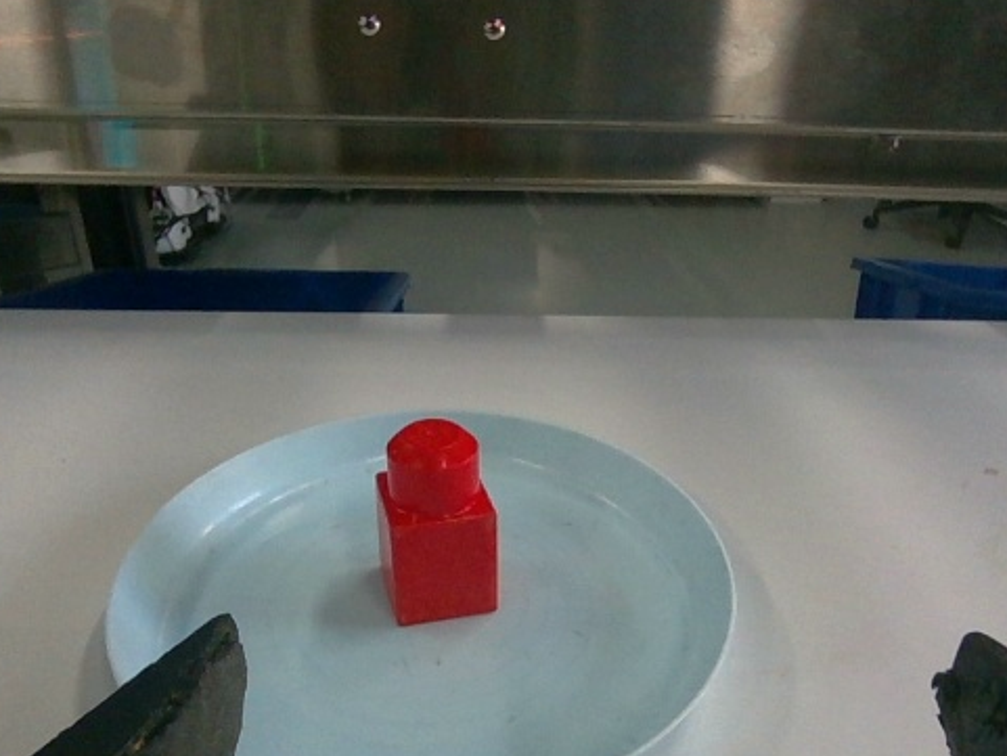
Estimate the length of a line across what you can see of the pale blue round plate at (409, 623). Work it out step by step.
Real size ~ 18.1 cm
Edge pixels: (114, 672), (730, 571)
Apparent size = sqrt((730 - 114)**2 + (672 - 571)**2) = 624 px
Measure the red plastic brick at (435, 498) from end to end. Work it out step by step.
Real size ~ 6.3 cm
Edge pixels: (428, 419), (447, 619)
Apparent size = sqrt((447 - 428)**2 + (619 - 419)**2) = 201 px
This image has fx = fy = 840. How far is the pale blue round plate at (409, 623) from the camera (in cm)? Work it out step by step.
Distance from the camera = focal length * real size / apparent size = 840 * 18.1 / 624 = 24.4 cm
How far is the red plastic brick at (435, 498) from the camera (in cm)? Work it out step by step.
Distance from the camera = focal length * real size / apparent size = 840 * 6.3 / 201 = 26.3 cm
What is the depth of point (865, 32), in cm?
39.3
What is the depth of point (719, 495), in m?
0.337
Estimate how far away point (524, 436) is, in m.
0.334
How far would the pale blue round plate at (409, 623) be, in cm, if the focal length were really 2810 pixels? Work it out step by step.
Distance from the camera = focal length * real size / apparent size = 2810 * 18.1 / 624 = 81.5 cm
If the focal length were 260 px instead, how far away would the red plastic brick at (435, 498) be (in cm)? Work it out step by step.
Distance from the camera = focal length * real size / apparent size = 260 * 6.3 / 201 = 8.1 cm
